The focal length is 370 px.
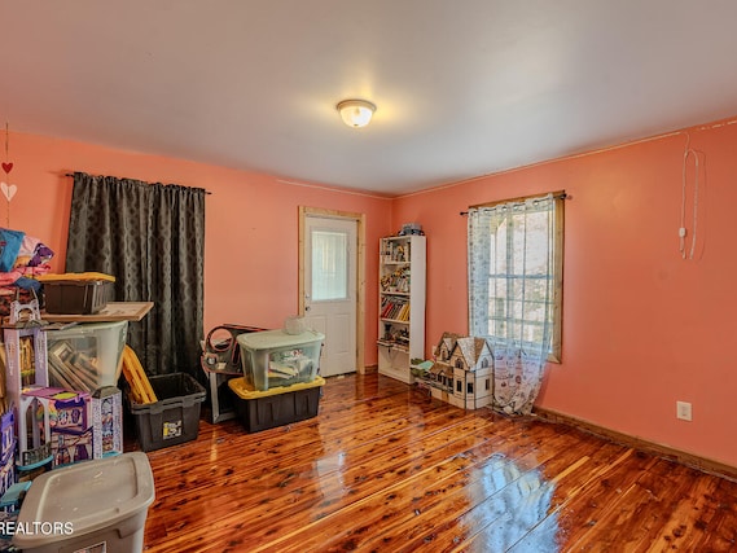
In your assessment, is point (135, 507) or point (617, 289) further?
point (617, 289)

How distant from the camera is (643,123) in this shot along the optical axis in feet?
8.48

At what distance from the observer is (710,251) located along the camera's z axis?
2570 millimetres

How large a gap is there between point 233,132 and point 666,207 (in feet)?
10.8

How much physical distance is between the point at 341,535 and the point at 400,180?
3451 mm

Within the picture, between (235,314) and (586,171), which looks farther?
(235,314)

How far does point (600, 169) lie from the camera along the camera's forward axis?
10.3 ft

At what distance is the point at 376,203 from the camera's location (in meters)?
5.15

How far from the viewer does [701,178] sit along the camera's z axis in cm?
260

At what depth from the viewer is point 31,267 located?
1.99 meters

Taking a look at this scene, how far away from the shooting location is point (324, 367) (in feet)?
15.5

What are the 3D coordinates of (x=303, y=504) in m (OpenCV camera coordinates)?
(-0.38, 1.34, 2.20)

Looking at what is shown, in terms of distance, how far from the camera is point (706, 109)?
92.3 inches

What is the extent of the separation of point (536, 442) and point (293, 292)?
2880 millimetres

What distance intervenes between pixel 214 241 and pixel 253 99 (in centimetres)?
191

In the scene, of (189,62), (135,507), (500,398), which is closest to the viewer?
(135,507)

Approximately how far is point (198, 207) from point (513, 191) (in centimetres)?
312

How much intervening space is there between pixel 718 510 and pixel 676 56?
248cm

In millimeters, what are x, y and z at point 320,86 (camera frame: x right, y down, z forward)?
(-269, -1070, 2104)

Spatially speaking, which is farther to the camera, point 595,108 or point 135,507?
point 595,108

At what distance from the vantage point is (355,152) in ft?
10.8

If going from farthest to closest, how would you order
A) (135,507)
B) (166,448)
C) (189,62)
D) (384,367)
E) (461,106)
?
(384,367), (166,448), (461,106), (189,62), (135,507)

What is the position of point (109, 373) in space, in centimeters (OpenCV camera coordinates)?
(-156, 58, 226)
